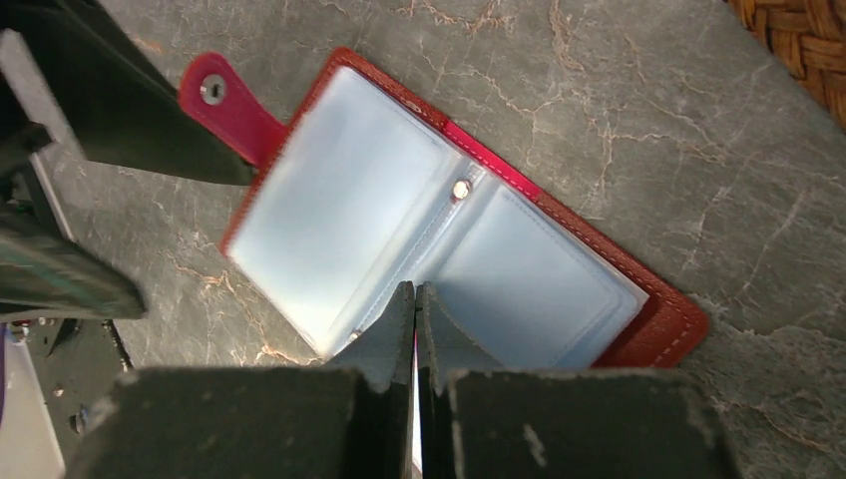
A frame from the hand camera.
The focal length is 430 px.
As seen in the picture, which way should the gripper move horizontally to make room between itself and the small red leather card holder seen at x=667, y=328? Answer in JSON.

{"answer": "left"}

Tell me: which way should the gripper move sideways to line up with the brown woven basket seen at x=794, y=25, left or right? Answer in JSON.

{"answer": "right"}

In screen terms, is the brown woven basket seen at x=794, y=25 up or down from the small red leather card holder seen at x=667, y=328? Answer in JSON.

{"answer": "up"}

